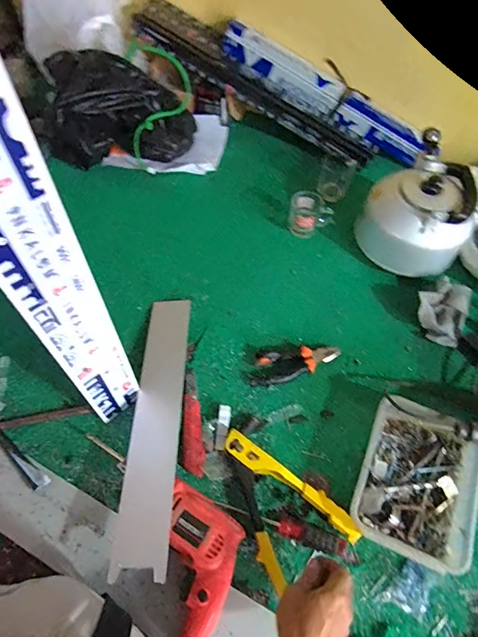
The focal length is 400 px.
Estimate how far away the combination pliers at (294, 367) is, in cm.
75.5
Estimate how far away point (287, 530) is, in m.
0.59
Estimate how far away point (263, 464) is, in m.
0.61
